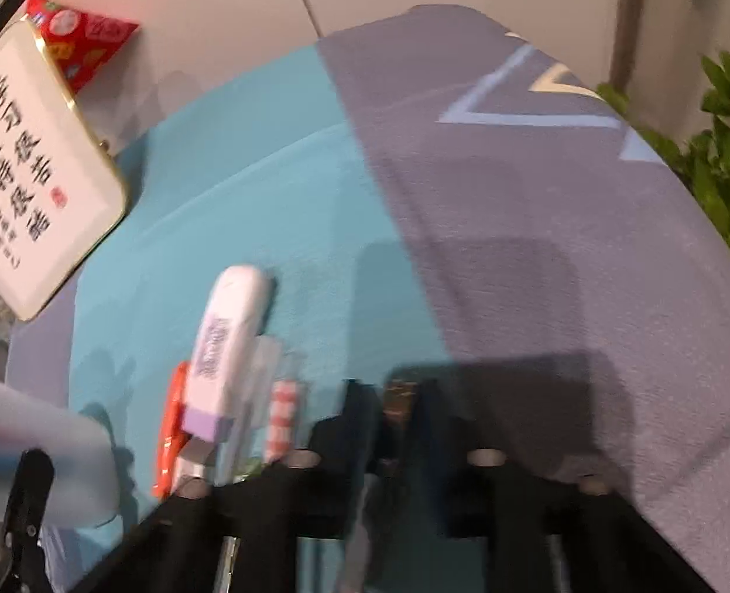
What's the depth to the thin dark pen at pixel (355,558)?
Depth: 4.0 inches.
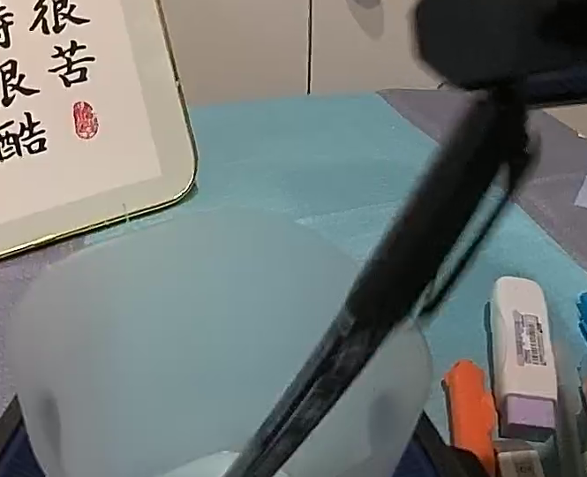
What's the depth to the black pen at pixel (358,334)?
Depth: 3.2 inches.
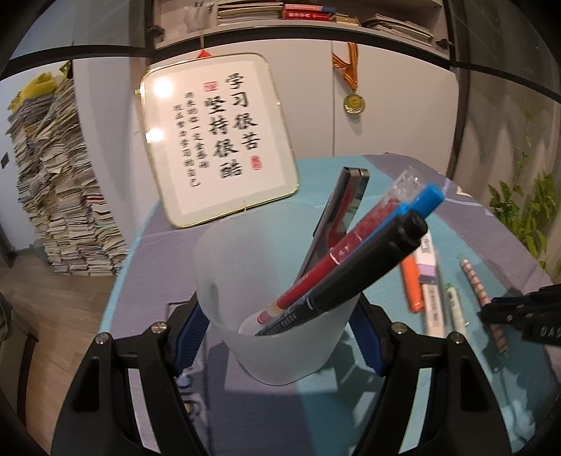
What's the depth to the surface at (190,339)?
Depth: 3.1 inches.
